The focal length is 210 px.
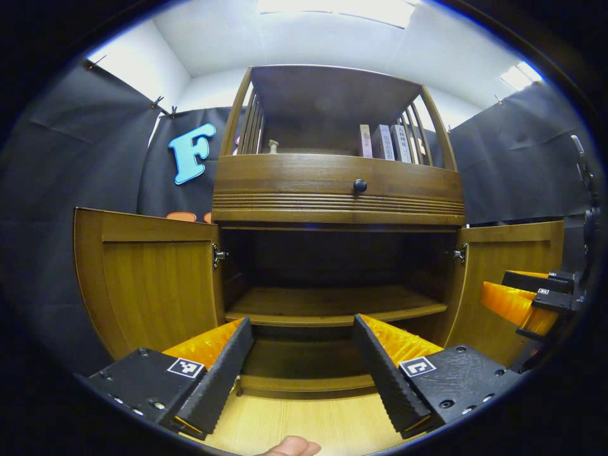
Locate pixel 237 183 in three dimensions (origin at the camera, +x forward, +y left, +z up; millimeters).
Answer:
(350, 122, 93)

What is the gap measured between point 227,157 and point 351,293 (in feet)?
1.745

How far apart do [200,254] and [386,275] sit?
2.220 ft

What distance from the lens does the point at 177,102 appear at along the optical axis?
96.3cm

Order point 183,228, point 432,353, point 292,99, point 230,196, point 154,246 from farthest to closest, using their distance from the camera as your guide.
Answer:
point 292,99, point 230,196, point 183,228, point 154,246, point 432,353

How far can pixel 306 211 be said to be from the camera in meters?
0.345

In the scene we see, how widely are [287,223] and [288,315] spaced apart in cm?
22.8

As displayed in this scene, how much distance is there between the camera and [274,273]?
0.713 meters

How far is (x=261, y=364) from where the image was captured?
407mm

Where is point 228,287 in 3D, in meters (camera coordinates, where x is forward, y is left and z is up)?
(0.432, 0.176, -0.156)

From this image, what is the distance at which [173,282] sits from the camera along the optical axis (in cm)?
22.5

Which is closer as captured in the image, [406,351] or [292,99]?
[406,351]

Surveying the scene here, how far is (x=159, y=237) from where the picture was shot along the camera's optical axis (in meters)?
0.206

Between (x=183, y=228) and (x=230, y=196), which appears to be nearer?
(x=183, y=228)

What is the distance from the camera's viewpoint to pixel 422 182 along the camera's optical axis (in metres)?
0.361

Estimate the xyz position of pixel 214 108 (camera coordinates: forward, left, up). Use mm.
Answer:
(894, 519, 783)

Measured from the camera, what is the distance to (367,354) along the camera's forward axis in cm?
9.8

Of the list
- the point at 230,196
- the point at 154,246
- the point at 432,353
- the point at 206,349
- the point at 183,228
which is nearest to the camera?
the point at 432,353

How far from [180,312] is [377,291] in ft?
1.769

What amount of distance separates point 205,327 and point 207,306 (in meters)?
0.045

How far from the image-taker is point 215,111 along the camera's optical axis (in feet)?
2.919

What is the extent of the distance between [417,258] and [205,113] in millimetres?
1289

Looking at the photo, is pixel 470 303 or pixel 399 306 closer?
pixel 470 303
